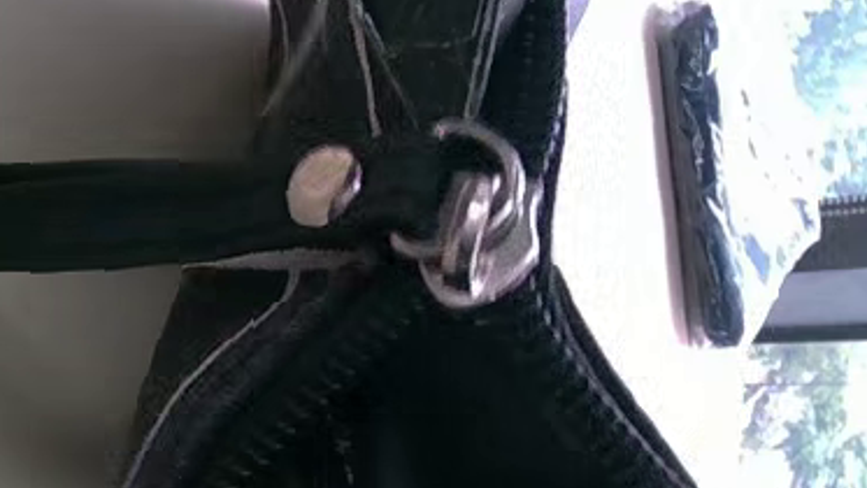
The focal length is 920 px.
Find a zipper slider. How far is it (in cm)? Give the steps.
Location: (479, 254)
Edges: (442, 305), (505, 143)
Size in pixels = √((505 - 442)² + (305 - 143)²) = 174 px
Real size ≈ 1.3 cm
Distance from the camera = focal length × real size / size in pixels = 920 × 1.3 / 174 = 6.9 cm
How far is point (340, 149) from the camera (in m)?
0.069
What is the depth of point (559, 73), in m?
0.074
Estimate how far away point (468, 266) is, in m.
0.066
